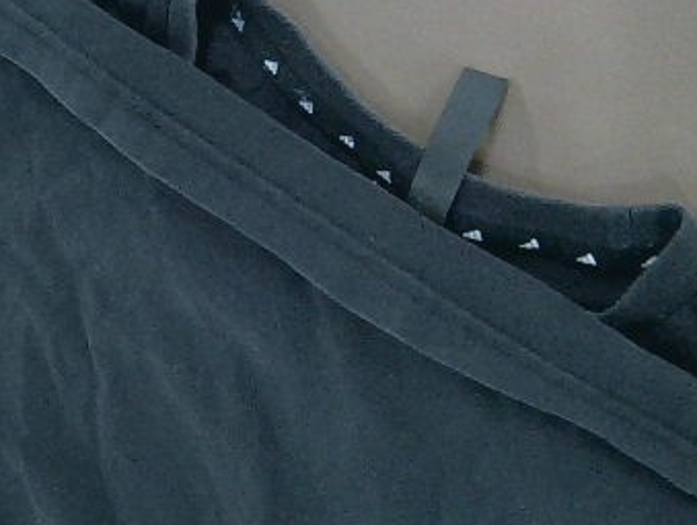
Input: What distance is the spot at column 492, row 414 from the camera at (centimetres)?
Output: Approx. 35.8cm.
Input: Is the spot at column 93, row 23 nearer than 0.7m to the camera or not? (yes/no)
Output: Yes.
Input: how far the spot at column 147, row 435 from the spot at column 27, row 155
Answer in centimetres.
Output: Approx. 13.4cm.
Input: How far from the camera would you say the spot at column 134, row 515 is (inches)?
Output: Approx. 16.5in.
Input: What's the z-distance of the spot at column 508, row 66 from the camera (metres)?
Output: Approx. 0.330m.
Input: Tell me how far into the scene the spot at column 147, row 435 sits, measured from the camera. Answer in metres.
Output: Approx. 0.409m.
